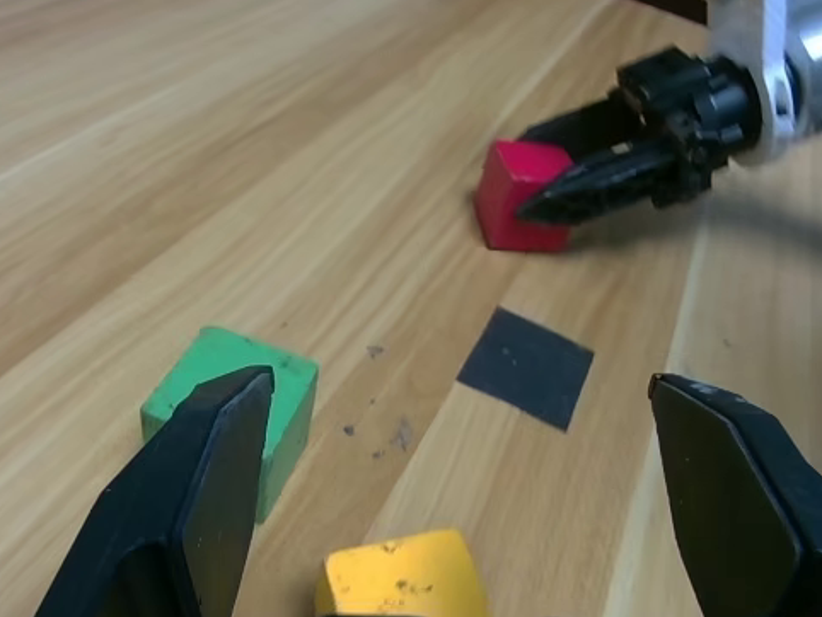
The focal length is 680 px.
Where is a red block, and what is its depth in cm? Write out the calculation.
Pixel: (522, 167)
Endpoints: (521, 249), (524, 142)
Apparent size = √((524 − 521)² + (249 − 142)²) = 107 px
True size ≈ 5.4 cm
Distance from the camera = focal length × true size ÷ apparent size = 680 × 5.4 ÷ 107 = 34.3 cm
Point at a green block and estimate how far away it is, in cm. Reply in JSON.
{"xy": [219, 351], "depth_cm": 20.6}
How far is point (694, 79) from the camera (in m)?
0.314
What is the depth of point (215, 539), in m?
0.087
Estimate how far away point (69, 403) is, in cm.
22.6
